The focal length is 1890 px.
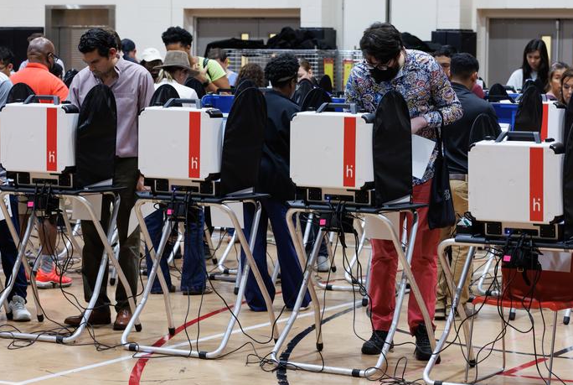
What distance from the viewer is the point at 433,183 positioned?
877 centimetres

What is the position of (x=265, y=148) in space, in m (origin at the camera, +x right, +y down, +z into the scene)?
(-0.12, -0.25, 10.71)

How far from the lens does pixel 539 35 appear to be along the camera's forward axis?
2398 centimetres

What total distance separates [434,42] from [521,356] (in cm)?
1409

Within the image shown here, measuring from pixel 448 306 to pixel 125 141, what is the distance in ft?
6.97

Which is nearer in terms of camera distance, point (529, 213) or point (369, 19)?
point (529, 213)

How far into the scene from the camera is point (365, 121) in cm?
821

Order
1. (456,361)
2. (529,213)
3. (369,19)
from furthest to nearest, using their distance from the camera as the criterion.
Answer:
(369,19), (456,361), (529,213)

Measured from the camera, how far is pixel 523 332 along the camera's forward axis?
968 cm

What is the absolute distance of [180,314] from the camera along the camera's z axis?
11.0 metres

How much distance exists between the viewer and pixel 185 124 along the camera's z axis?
8966 mm

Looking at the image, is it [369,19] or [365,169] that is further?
[369,19]

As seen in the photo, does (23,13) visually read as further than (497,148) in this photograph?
Yes

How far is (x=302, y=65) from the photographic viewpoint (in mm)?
18769

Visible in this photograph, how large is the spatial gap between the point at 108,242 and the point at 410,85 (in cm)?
186

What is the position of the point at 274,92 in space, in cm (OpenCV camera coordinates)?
(-7, -56, 1064)

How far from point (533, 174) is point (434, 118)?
1245mm

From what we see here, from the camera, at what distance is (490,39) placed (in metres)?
24.2

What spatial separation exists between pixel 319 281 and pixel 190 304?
151 cm

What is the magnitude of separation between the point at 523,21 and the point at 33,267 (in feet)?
47.9

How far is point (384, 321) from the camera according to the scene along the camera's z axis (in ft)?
30.2

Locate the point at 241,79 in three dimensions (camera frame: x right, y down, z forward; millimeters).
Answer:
(-313, -790, 13172)

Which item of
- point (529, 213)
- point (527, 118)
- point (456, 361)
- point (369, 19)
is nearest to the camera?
point (529, 213)
